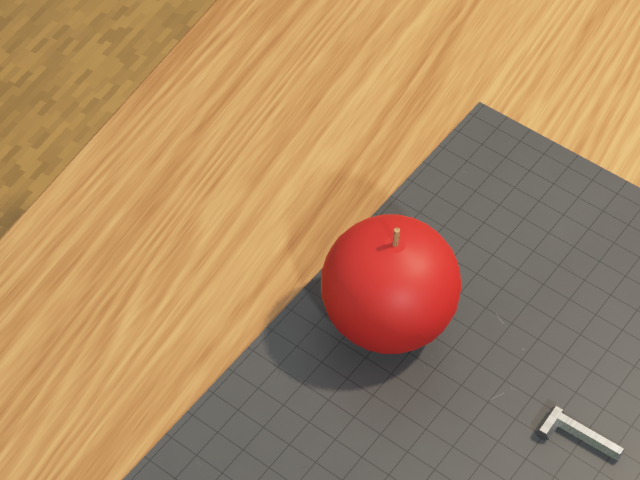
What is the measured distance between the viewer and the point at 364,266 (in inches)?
23.84

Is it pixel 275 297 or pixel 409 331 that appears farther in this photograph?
pixel 275 297

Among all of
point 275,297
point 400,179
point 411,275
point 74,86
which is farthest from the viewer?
point 74,86

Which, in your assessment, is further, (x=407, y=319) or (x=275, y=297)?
(x=275, y=297)

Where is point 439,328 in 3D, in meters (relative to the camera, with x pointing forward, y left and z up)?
(0.618, -0.052, -0.039)

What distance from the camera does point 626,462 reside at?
612mm

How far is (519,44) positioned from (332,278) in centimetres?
22.4

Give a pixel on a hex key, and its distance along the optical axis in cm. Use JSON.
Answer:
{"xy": [577, 431], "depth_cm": 61.5}

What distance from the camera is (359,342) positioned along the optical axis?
62.1 cm

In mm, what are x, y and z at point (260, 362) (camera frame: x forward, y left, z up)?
(638, 27, -55)

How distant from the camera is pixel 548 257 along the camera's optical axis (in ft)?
2.231

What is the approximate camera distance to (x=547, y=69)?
0.760 meters

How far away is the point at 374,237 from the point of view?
0.612 m

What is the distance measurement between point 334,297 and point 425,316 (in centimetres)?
4.0

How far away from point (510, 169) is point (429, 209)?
1.97 inches

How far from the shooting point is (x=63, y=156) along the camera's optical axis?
5.222ft

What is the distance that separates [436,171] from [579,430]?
0.530ft

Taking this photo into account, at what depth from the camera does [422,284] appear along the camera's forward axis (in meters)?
0.603
